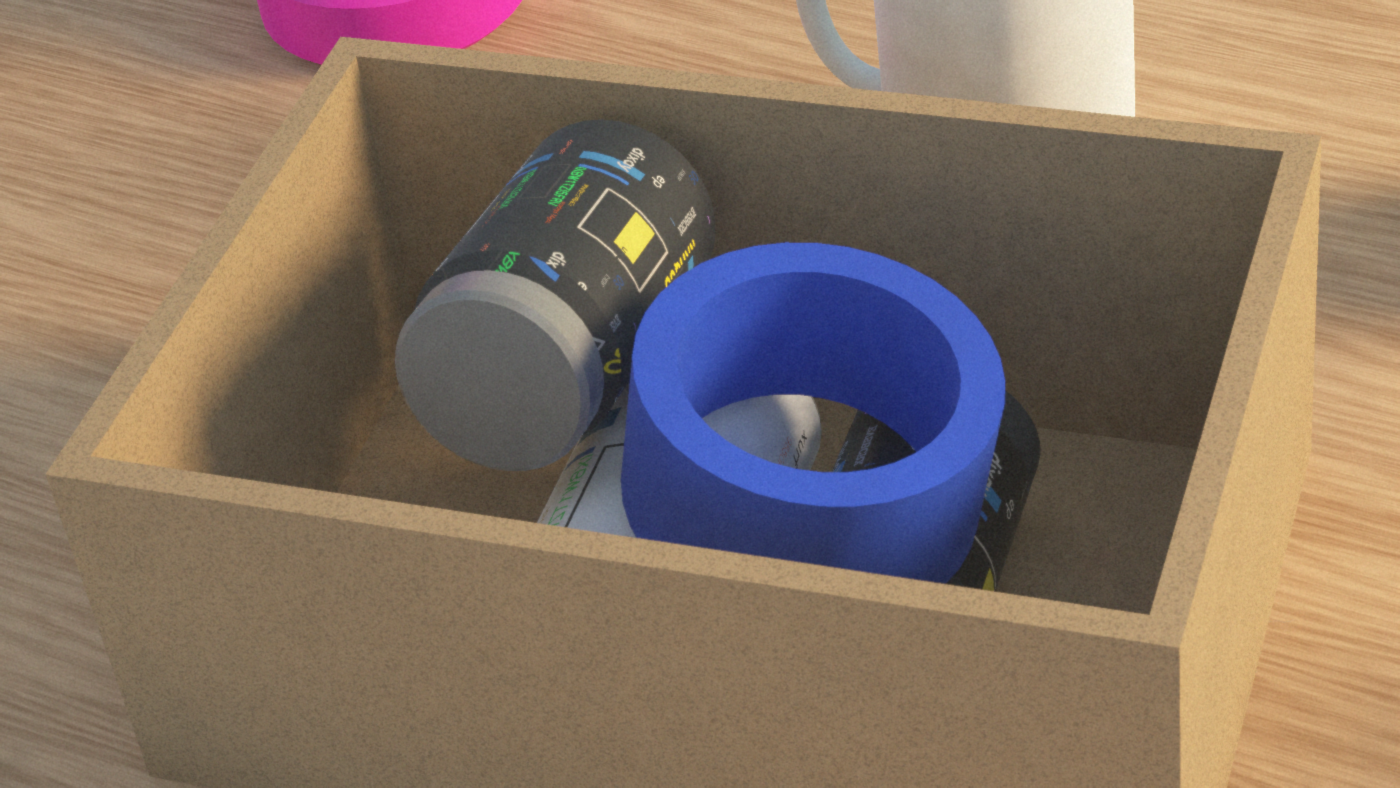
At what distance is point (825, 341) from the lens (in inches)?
33.64

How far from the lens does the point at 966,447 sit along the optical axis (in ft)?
2.603

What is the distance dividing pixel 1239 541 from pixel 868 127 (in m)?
0.175

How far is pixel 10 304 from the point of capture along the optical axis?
1.051 m

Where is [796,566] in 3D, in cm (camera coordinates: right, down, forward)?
(2.4, 4.2, 74.3)

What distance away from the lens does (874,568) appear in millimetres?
795

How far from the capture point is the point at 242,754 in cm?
85.6

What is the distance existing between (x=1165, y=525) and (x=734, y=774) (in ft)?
0.595

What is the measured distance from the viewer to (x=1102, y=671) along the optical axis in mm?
723

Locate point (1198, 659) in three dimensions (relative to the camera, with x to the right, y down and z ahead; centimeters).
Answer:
(12.2, 6.5, 74.3)

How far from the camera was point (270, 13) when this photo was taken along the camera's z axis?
1.136 m

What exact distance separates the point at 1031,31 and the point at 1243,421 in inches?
8.89

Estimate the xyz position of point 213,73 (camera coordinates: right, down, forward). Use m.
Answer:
(-0.183, -0.120, 1.142)

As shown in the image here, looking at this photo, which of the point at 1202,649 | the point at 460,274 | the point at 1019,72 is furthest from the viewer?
the point at 1019,72

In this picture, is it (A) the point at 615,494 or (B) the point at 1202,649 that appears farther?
(A) the point at 615,494

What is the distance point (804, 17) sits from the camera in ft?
3.413

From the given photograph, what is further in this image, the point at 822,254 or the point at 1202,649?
the point at 822,254

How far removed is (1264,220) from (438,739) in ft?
0.865

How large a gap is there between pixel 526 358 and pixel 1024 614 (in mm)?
170

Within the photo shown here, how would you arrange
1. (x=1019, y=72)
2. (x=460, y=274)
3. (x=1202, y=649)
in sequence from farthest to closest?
(x=1019, y=72) → (x=460, y=274) → (x=1202, y=649)

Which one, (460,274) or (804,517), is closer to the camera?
(804,517)

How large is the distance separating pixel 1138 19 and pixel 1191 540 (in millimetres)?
409

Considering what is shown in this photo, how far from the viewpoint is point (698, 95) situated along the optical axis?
2.940ft
